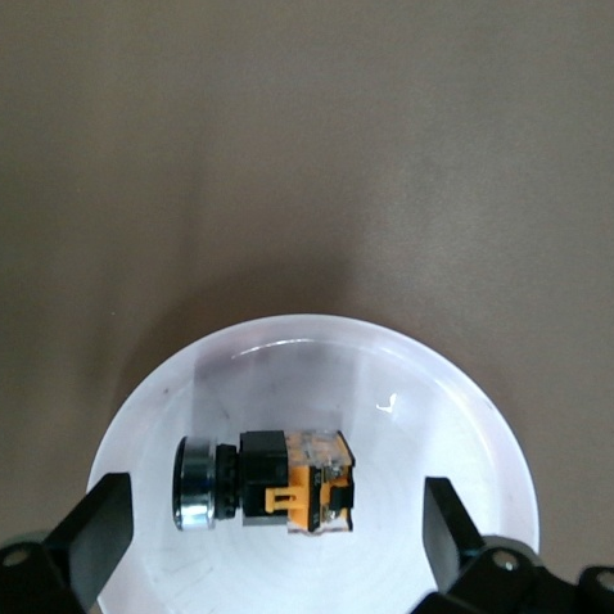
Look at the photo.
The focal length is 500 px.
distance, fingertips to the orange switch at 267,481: 0.019 meters.
